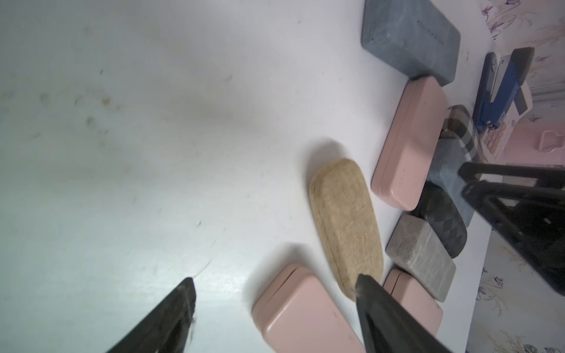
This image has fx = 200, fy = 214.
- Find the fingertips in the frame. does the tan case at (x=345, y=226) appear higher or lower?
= Higher
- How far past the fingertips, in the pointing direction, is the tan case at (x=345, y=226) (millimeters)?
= 94
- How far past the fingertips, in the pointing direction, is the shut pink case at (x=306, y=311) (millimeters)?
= 49
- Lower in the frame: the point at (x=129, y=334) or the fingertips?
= The point at (x=129, y=334)
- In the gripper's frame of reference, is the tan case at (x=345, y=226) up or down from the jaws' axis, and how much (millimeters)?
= 47 down
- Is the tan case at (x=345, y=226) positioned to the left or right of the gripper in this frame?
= right
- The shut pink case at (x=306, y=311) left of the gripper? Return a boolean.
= False
